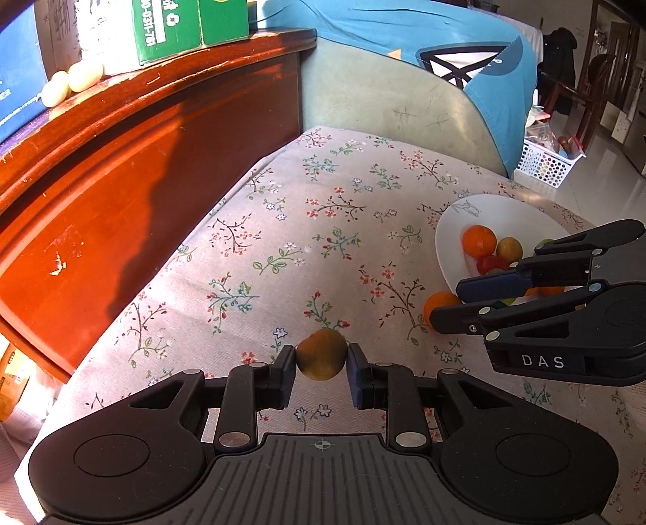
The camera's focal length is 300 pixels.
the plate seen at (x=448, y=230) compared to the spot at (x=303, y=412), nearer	The spot at (x=303, y=412).
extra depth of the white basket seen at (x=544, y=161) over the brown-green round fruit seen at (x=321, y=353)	77.1 centimetres.
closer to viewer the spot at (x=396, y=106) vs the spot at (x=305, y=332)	The spot at (x=305, y=332).
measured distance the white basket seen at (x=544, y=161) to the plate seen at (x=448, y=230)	110.4 centimetres.
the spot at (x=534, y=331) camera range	10.3 centimetres.
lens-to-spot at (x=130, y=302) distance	22.6 centimetres.
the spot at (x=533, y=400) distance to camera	17.3 centimetres.
